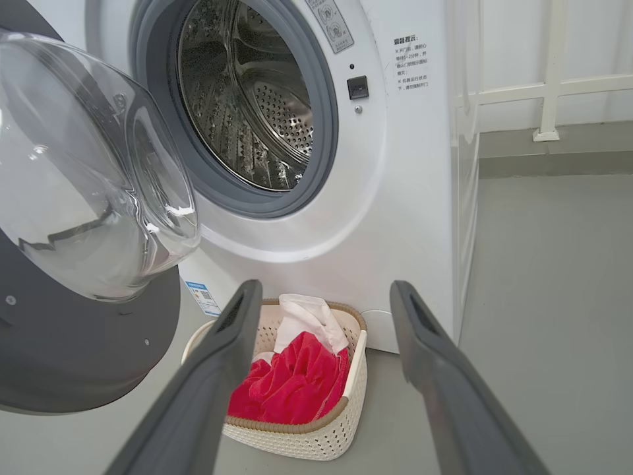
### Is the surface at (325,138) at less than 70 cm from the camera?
Yes.

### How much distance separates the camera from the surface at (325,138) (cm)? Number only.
40.0

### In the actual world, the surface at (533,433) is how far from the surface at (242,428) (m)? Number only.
0.387

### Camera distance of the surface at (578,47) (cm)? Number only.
90.5

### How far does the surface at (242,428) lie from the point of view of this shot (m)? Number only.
0.405

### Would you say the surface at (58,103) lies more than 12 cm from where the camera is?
Yes.

